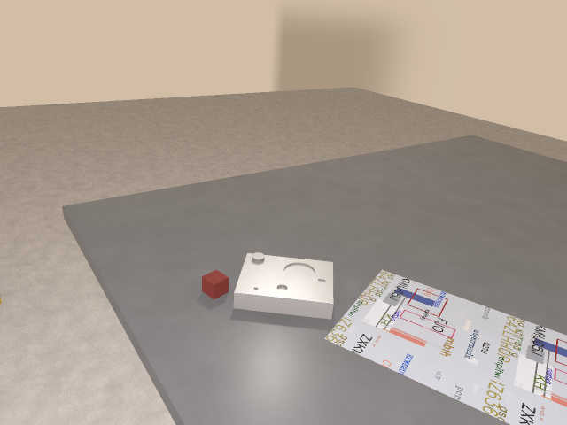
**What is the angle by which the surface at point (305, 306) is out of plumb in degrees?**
0°

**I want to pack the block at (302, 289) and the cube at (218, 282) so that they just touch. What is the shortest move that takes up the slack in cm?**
1.4 centimetres

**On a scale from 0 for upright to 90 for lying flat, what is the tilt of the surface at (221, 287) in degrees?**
0°

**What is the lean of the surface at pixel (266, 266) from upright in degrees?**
90°

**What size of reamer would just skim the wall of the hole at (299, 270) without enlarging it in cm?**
4.7 centimetres

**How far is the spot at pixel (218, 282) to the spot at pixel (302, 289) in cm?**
12.0 centimetres

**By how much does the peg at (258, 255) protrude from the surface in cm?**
0.6 centimetres

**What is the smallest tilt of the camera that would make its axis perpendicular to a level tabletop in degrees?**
65°

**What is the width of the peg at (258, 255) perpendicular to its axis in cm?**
2.0 centimetres

